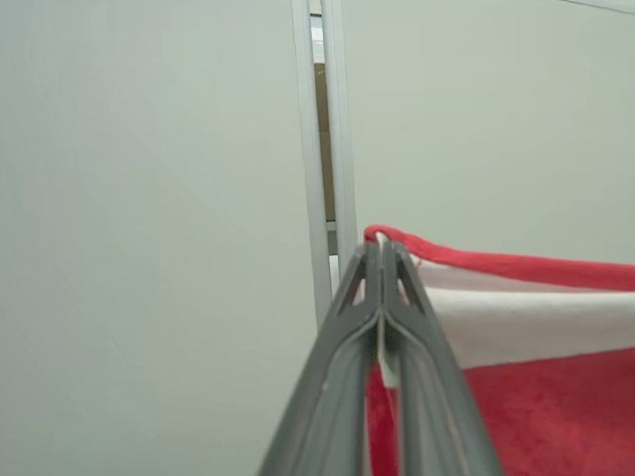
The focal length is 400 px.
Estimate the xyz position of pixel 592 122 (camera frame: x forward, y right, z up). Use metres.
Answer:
(0.836, 0.629, 0.268)

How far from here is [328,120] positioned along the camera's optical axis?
2.360 feet

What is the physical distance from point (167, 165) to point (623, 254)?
38.63 inches

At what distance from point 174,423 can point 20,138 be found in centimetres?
49.1

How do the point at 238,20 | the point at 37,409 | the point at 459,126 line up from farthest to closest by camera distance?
the point at 459,126 → the point at 238,20 → the point at 37,409

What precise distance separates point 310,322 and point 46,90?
1.789ft

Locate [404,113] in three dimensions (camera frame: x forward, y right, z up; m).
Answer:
(0.745, 0.167, 0.238)

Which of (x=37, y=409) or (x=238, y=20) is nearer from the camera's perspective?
(x=37, y=409)

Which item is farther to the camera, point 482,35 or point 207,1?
point 482,35

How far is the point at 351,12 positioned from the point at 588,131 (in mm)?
589

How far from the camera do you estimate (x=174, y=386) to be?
2.174ft

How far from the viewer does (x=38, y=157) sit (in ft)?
2.070

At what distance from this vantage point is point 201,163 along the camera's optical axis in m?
0.675

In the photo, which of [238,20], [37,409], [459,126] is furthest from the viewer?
[459,126]

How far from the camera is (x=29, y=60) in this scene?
63.0cm

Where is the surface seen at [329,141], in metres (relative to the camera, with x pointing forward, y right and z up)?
(0.720, 0.024, 0.175)

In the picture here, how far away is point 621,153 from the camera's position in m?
0.853

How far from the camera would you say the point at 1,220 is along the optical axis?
0.620 metres

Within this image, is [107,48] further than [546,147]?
No

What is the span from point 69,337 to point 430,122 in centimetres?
70.8

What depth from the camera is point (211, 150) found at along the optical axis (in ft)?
2.221

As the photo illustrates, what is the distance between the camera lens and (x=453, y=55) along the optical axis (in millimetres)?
767

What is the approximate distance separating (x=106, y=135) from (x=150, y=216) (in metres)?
0.140
